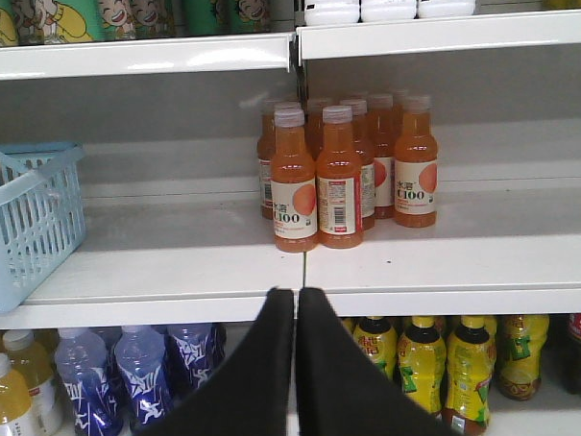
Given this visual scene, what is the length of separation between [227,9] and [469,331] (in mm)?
590

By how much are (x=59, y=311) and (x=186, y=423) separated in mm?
593

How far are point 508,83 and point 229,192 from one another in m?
0.522

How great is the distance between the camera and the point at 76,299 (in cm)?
59.2

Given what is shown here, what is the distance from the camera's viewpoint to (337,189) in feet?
2.098

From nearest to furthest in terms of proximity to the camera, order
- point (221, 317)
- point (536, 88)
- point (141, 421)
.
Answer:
point (221, 317) < point (141, 421) < point (536, 88)

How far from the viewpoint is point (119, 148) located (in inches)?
34.36

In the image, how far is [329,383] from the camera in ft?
0.249

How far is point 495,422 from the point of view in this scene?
2.442 feet

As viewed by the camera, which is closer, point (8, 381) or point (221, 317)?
point (221, 317)

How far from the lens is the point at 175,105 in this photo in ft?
2.753

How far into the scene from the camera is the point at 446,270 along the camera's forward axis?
601mm

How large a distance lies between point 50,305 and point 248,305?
0.238 metres

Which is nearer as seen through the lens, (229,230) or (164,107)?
(229,230)

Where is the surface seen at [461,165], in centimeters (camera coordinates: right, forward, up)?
(30.9, 85.8, 9.5)

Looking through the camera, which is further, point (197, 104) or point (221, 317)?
point (197, 104)

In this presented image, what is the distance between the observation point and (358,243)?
68.0 centimetres

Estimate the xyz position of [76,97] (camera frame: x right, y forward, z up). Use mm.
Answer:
(-377, 841, 213)

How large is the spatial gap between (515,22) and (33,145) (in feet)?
2.207

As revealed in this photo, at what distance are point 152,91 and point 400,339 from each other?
581 millimetres

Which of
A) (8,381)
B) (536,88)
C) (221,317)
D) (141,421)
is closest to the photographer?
(221,317)

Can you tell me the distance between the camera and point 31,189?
22.88 inches

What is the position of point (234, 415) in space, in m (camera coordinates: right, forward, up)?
(-0.008, 0.067, -0.027)
